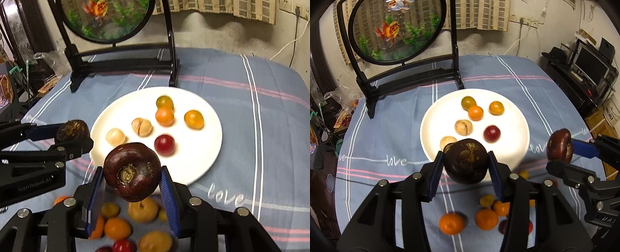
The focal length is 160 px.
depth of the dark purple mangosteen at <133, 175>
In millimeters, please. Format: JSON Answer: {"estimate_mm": 105}
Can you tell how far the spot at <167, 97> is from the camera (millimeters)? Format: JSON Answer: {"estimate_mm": 355}
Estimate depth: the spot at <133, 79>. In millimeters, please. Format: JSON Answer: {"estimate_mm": 486}
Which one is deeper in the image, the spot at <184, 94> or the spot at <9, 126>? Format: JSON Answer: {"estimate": "spot at <184, 94>"}
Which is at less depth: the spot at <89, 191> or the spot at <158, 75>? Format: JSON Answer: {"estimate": "spot at <89, 191>"}
